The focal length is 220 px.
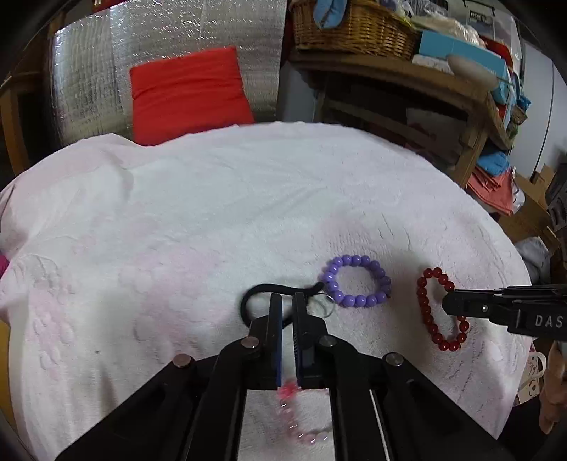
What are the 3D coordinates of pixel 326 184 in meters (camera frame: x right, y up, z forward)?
(0.059, 0.079, 0.280)

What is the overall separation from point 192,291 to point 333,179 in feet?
0.77

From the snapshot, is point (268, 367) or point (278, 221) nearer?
point (268, 367)

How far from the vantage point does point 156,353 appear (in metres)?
0.12

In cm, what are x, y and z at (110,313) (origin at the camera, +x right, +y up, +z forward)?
(-14.7, -6.0, 13.5)

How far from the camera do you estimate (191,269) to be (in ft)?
0.56

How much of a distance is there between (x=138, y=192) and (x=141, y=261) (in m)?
0.15

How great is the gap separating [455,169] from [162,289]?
0.76 meters

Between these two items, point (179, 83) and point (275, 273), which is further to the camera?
point (179, 83)

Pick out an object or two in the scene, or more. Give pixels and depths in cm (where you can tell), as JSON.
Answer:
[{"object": "wooden shelf", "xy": [407, 78], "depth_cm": 36.7}, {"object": "red cushion", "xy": [187, 92], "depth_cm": 52.0}, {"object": "wicker basket", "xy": [350, 32]}, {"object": "purple bead bracelet", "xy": [354, 301]}, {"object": "white embossed cloth", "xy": [177, 212], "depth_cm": 22.4}, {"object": "small metal ring", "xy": [324, 307]}]

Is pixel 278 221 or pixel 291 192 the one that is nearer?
pixel 278 221

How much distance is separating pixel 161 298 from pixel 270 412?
0.12 metres

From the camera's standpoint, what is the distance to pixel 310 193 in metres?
0.26

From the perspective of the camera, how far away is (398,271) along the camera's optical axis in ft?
0.60

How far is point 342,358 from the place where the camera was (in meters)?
0.07

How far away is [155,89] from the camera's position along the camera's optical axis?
0.49m

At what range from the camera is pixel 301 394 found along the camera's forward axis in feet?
0.36

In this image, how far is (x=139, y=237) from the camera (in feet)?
0.64
